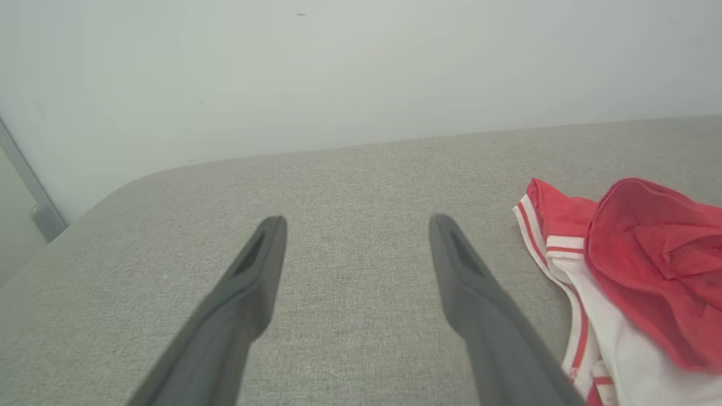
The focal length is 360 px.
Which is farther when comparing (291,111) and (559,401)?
(291,111)

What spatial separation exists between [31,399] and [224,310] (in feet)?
0.860

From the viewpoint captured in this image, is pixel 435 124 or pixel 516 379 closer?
pixel 516 379

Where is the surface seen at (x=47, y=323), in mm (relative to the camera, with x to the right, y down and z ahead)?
(-248, 96, 281)

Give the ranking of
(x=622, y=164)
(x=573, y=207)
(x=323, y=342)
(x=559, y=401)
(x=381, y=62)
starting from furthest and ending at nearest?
(x=381, y=62), (x=622, y=164), (x=573, y=207), (x=323, y=342), (x=559, y=401)

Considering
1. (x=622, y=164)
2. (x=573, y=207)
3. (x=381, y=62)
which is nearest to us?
(x=573, y=207)

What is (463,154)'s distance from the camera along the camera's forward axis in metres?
0.424

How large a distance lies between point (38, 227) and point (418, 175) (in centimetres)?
84.1

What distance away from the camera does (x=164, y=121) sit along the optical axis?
0.678 meters

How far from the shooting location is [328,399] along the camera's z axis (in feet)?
0.659

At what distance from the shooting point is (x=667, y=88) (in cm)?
60.3

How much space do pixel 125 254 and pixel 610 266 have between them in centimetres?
39.4

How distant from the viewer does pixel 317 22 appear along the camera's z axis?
57.5 cm

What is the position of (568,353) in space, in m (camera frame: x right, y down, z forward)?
(0.112, 0.081, 0.188)

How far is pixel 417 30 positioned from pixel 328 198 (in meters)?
0.363

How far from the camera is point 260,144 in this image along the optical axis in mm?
691

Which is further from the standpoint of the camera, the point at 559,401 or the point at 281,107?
the point at 281,107

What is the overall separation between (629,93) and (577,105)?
3.60 inches

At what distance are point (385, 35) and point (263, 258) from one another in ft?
1.881

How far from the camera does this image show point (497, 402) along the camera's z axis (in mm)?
63

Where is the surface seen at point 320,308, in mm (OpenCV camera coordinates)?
(-27, 73, 250)

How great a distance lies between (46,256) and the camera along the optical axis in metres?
0.379

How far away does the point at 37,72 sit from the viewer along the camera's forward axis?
2.092 ft
